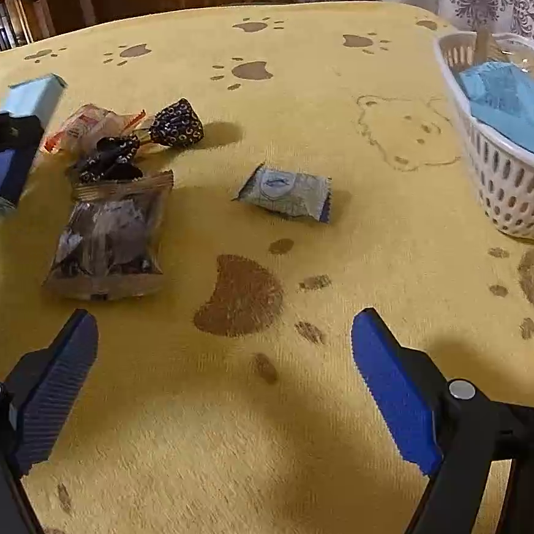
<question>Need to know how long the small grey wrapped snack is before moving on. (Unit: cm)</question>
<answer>about 4.8 cm</answer>
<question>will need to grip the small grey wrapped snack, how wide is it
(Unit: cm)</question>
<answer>about 2.4 cm</answer>
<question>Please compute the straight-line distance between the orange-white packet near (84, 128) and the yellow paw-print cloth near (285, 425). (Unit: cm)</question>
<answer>about 22.7 cm</answer>
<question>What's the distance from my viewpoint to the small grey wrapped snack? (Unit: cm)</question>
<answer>about 19.3 cm</answer>
